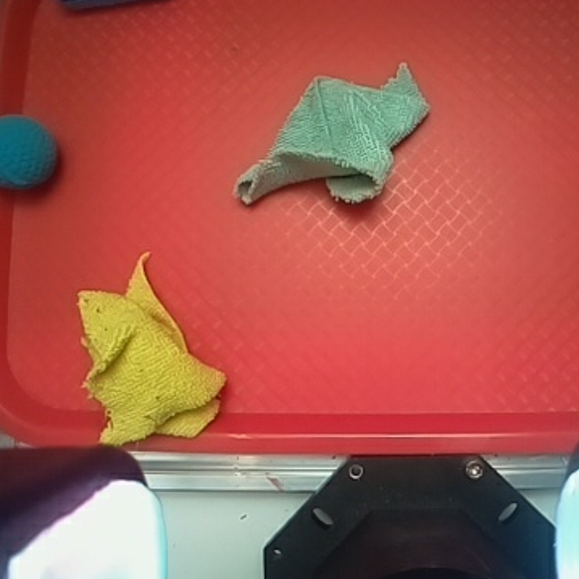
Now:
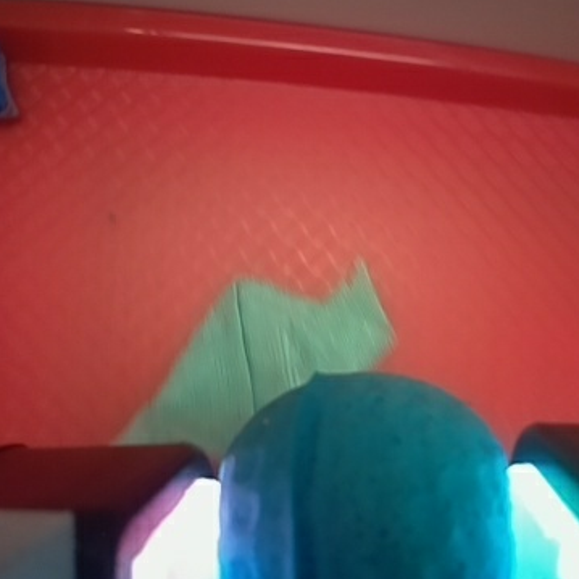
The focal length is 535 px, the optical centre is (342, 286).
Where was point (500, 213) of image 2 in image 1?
[506, 26]
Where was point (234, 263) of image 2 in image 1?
[315, 71]
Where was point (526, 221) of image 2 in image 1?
[527, 30]
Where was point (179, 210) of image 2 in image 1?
[277, 41]
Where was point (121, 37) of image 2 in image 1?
out of view
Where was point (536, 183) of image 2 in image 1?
[532, 3]
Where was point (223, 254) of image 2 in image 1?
[307, 66]
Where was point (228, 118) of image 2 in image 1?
out of view
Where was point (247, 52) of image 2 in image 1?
out of view
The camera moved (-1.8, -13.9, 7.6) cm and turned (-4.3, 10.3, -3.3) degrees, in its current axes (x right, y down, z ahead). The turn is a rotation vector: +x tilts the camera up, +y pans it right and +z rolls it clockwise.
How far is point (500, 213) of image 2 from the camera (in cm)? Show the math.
In image 1: (506, 26)
Lens distortion: too large to triangulate
Estimated depth ≈ 23.0 cm
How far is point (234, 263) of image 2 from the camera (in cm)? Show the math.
In image 1: (315, 71)
Lens distortion: small
With the camera's turn undone = (315, 71) rotated by (4.3, -10.3, 3.3) degrees = (229, 13)
Parallax in y = 13 - 263 = -250 px
Pixels from centre = 13 - 286 = -273 px
Depth = (focal length * move down - pixels from centre * move ahead) / parallax = (535 * (-13.9) - (-273) * 7.6) / (-250) = (-7436.5 - (-2074.8)) / (-250) = -5361.7 / (-250) = 21.4 cm
